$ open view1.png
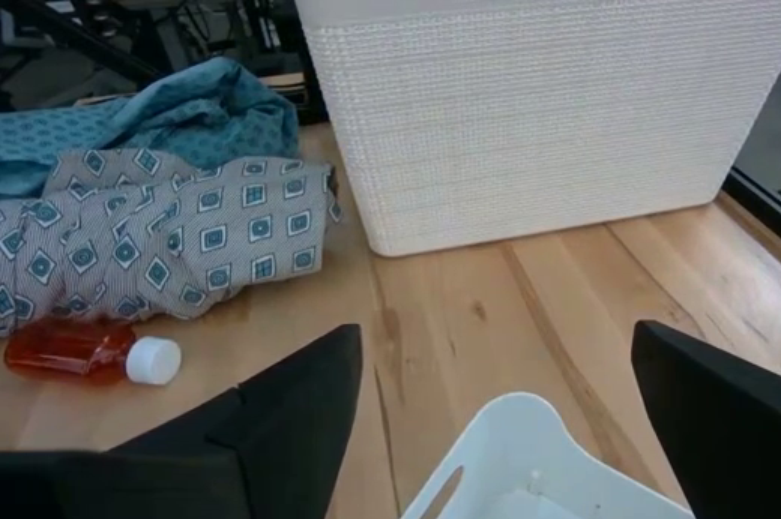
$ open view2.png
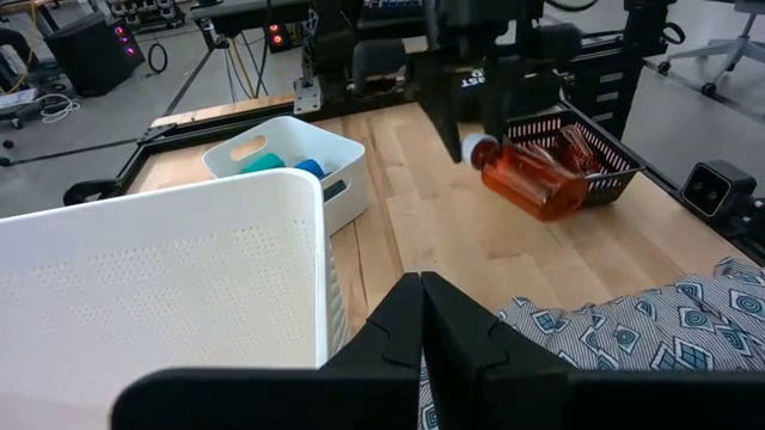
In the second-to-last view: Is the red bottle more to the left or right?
Left
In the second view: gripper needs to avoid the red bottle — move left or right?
Left
